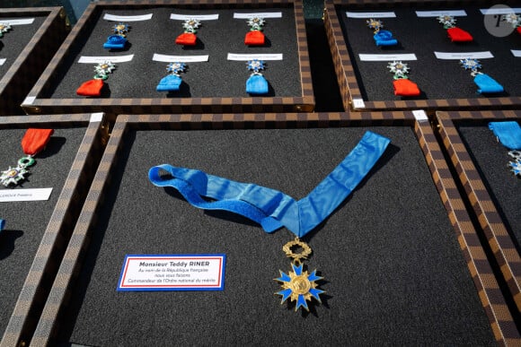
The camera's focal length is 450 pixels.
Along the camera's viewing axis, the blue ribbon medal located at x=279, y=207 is 56.0 centimetres out.
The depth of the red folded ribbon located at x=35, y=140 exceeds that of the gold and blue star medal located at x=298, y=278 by 11.9 centimetres.
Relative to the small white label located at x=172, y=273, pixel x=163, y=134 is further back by 13.5 centimetres.
